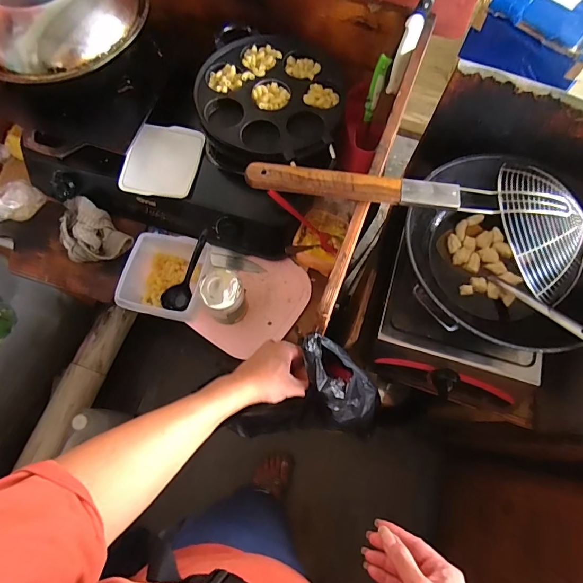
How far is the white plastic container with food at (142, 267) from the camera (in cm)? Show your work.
Edge pixels: (155, 233), (155, 316)
Actual span ≈ 15.5 cm
Span in pixels = 316 − 233 = 83 px
Focal length ≈ 380 px
Depth = focal length × actual span ÷ span in pixels = 380 × 15.5 ÷ 83 = 71.0 cm
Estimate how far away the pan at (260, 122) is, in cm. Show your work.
Edge pixels: (193, 99), (345, 99)
Actual span ≈ 28.3 cm
Span in pixels = 345 − 193 = 152 px
Depth = focal length × actual span ÷ span in pixels = 380 × 28.3 ÷ 152 = 70.8 cm
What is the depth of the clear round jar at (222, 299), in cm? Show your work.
Edge pixels: (223, 269), (223, 323)
Actual span ≈ 9.8 cm
Span in pixels = 323 − 269 = 54 px
Depth = focal length × actual span ÷ span in pixels = 380 × 9.8 ÷ 54 = 69.0 cm
